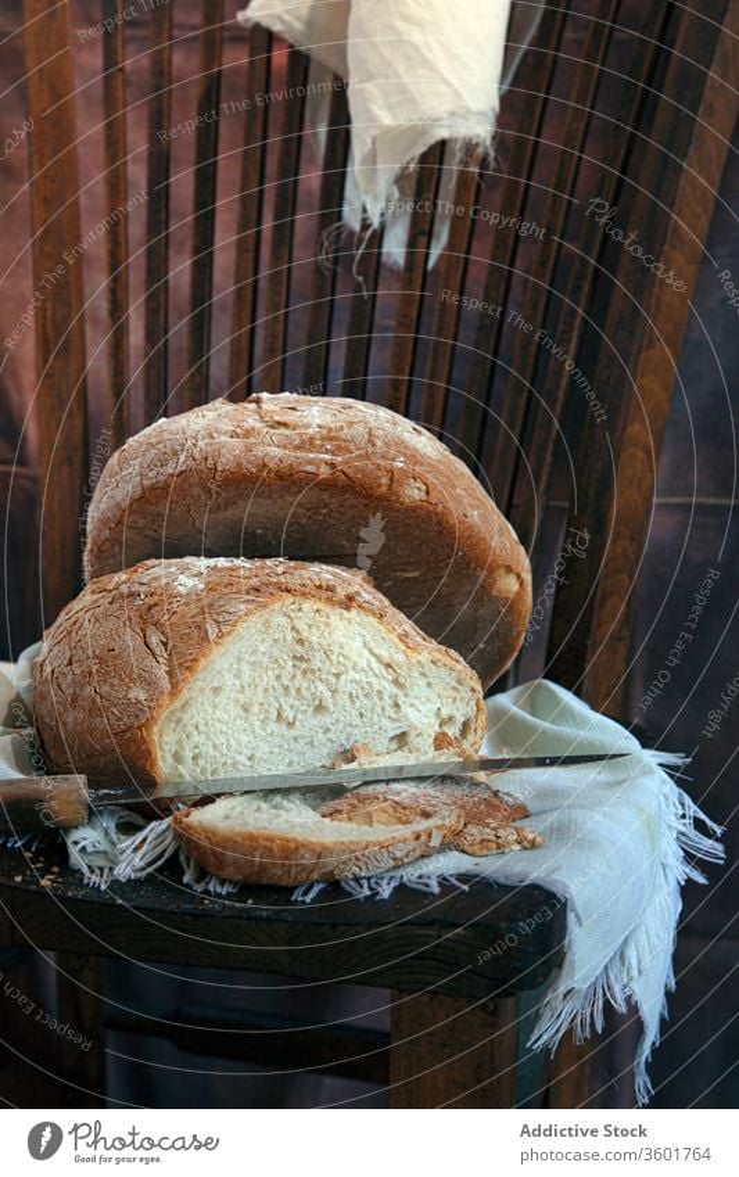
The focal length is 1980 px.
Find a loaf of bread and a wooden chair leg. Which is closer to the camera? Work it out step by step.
Loaf of bread: pixel (241, 674), depth ≈ 89.3 cm
Wooden chair leg: pixel (81, 1032), depth ≈ 132.2 cm
Comparison: 89.3 < 132.2
Closer: loaf of bread
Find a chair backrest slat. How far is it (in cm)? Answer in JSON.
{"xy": [248, 216], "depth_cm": 120.5}
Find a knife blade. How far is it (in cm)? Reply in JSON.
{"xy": [336, 777], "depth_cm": 86.5}
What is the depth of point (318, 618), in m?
0.902
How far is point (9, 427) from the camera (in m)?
1.298
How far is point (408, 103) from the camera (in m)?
1.139
